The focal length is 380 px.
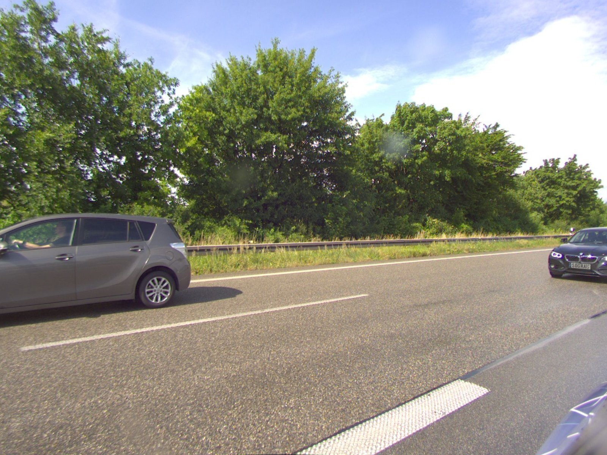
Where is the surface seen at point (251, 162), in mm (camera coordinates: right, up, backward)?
(-2449, 2924, -17502)

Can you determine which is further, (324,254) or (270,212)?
(270,212)

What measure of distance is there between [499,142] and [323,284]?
26.4 metres

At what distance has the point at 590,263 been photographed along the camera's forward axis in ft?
34.2

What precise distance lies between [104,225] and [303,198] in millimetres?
14275

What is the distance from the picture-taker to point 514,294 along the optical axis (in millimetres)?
8108

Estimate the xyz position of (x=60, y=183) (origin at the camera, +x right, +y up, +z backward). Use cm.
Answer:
(-778, 135, -1157)

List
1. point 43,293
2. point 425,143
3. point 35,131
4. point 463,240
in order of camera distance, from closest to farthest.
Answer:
point 43,293, point 35,131, point 463,240, point 425,143

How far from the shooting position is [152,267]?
620 centimetres

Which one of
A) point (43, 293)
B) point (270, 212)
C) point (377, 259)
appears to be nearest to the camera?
point (43, 293)

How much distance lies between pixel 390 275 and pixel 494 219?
24721 millimetres

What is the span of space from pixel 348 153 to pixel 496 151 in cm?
1736

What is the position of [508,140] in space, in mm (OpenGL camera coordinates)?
(16283, 6663, -30967)

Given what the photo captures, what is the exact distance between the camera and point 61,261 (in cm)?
548

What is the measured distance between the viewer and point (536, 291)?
8.68 m

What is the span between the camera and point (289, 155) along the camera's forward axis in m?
18.4

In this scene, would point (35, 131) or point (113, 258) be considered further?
point (35, 131)

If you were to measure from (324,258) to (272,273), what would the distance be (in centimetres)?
371

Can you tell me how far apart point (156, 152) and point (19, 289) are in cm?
1038

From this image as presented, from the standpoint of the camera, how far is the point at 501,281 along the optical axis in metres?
9.89

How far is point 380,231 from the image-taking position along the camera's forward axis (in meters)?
21.8

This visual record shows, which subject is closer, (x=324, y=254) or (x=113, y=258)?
(x=113, y=258)

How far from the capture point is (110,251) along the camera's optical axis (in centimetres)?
594
